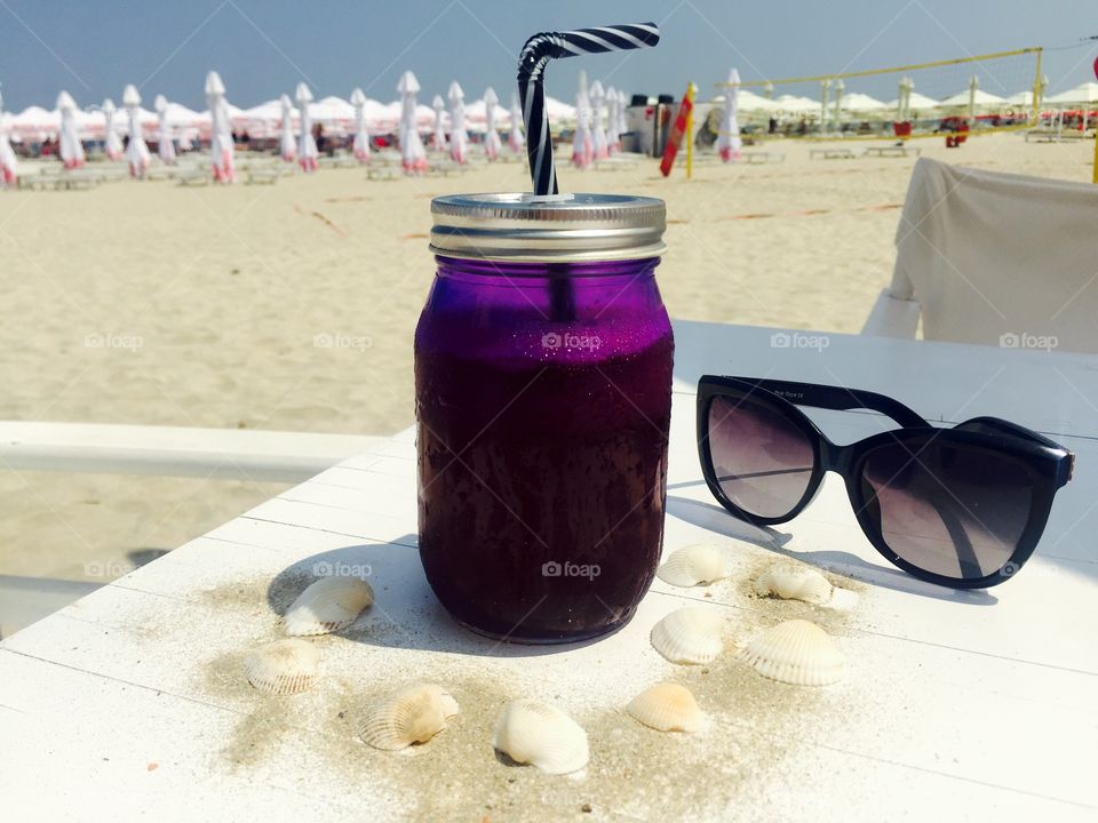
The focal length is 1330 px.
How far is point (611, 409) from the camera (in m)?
0.40
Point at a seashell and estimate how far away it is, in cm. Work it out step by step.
Location: (796, 655)
Edge pixels: (745, 647), (845, 662)
Size in the image = sqrt((845 - 745)**2 + (662 - 647)**2) = 101 px
Physical size ~ 3.2 cm
Depth = focal length * physical size / size in the image = 1330 * 3.2 / 101 = 42.1 cm
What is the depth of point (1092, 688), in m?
0.40
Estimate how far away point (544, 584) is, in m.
0.41
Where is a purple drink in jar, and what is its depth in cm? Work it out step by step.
Location: (542, 410)
Edge pixels: (539, 640), (549, 198)
Size in the image = sqrt((549 - 539)**2 + (640 - 198)**2) = 442 px
Physical size ~ 13.2 cm
Depth = focal length * physical size / size in the image = 1330 * 13.2 / 442 = 39.7 cm
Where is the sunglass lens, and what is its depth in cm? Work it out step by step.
Location: (948, 504)
Edge pixels: (861, 479), (1024, 525)
Size in the image = sqrt((1024 - 861)**2 + (525 - 479)**2) = 169 px
Physical size ~ 6.0 cm
Depth = focal length * physical size / size in the image = 1330 * 6.0 / 169 = 47.2 cm
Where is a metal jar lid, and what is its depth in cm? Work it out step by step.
Location: (548, 228)
Edge pixels: (434, 228), (662, 228)
Size in the image = 662 - 434 = 228 px
Physical size ~ 6.5 cm
Depth = focal length * physical size / size in the image = 1330 * 6.5 / 228 = 37.9 cm
